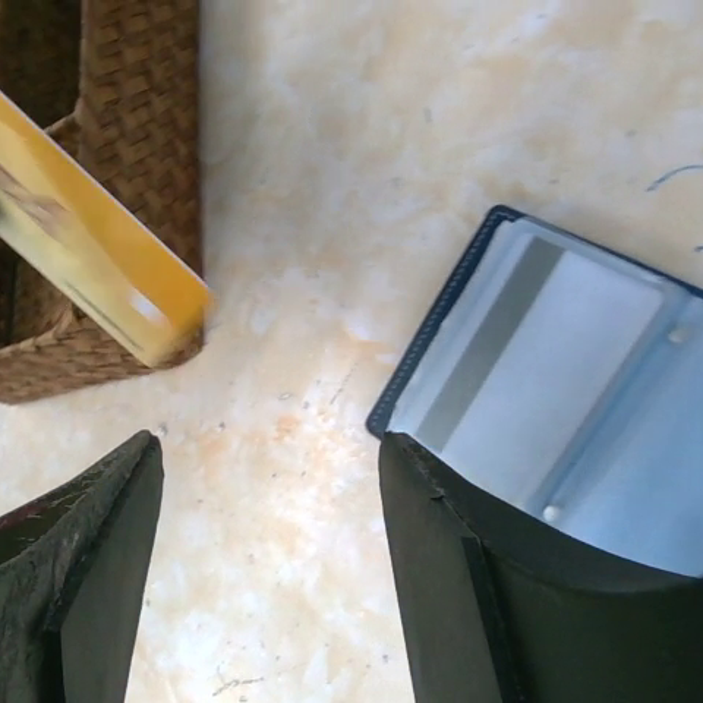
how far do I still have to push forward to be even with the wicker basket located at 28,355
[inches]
Estimated 4.7 in.
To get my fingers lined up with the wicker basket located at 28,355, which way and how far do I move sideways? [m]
Close to 0.124 m left.
